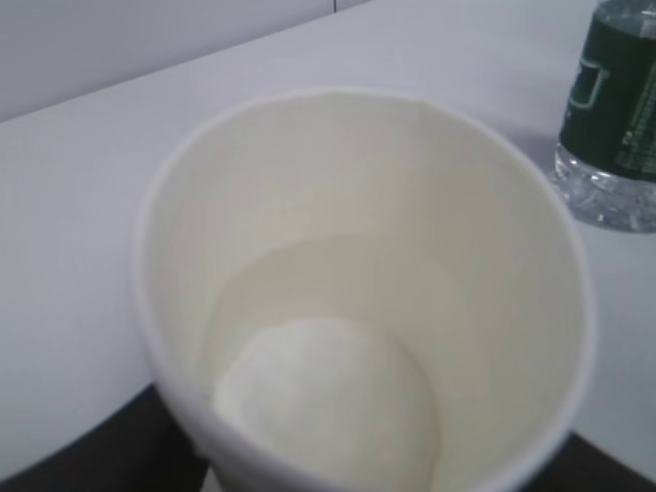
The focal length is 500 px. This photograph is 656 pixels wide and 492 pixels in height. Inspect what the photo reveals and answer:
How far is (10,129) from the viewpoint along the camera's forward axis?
0.294 m

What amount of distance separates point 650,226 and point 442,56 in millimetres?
205

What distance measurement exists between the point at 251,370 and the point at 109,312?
2.61 inches

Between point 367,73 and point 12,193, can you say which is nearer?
point 12,193

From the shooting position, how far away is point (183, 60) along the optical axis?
0.367m

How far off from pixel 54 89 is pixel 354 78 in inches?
7.44

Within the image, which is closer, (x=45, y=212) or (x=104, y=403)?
(x=104, y=403)

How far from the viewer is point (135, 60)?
1.118ft

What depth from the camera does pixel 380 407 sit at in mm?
142

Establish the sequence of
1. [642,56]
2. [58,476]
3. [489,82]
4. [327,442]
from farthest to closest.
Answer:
1. [489,82]
2. [642,56]
3. [327,442]
4. [58,476]

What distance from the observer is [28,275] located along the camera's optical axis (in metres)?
0.198

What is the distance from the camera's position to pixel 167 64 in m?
0.359

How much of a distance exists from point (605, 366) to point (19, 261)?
0.218 metres

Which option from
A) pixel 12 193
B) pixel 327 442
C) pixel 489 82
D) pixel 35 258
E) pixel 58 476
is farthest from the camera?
pixel 489 82

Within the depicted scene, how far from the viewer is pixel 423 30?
40.5 cm

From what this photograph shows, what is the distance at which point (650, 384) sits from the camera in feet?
0.504

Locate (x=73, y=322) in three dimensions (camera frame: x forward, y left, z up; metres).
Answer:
(0.179, 0.090, -0.033)

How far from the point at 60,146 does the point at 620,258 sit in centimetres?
27.7

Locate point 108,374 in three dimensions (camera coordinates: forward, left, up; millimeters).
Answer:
(162, 70, -46)

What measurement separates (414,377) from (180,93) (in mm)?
252

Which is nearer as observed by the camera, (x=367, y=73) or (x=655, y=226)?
(x=655, y=226)

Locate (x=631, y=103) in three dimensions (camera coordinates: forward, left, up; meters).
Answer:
(0.180, -0.108, 0.045)

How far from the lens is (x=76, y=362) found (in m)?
0.166
